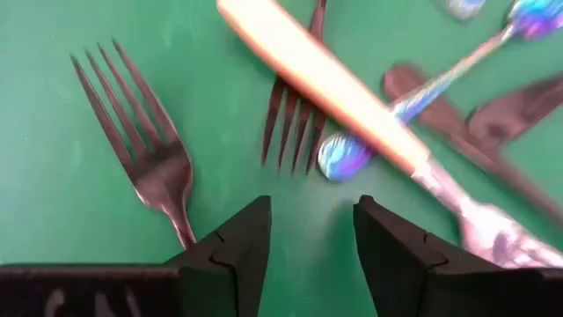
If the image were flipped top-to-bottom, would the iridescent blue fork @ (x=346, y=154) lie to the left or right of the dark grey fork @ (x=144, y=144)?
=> right
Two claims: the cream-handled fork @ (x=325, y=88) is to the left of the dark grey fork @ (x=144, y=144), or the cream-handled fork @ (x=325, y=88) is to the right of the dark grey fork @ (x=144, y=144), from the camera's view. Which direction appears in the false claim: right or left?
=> left
